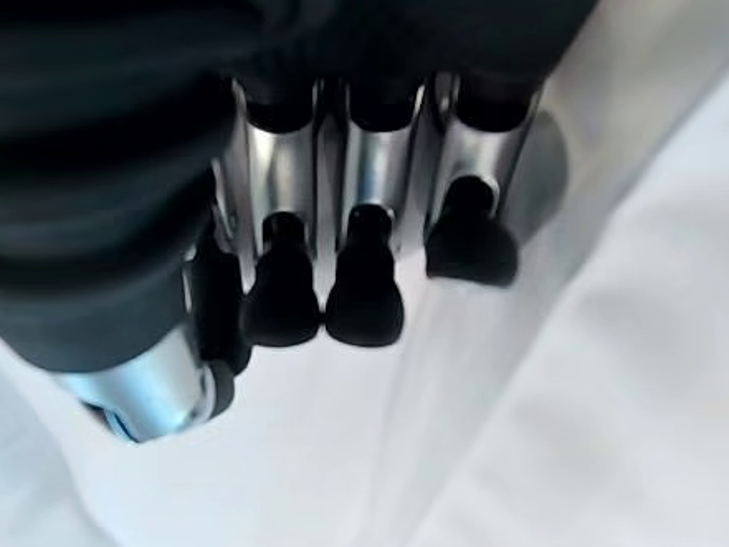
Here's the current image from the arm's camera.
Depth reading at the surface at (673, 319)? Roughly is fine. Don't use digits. One hundred thirty-nine millimetres.
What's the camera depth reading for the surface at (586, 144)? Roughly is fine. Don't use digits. One hundred nineteen millimetres.
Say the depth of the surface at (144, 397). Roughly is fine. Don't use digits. Ninety-one millimetres.
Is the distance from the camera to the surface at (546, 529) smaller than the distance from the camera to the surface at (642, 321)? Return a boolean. False
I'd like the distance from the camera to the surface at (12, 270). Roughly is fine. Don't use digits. Sixty-two millimetres.
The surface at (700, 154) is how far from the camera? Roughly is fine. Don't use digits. One hundred fifteen millimetres.
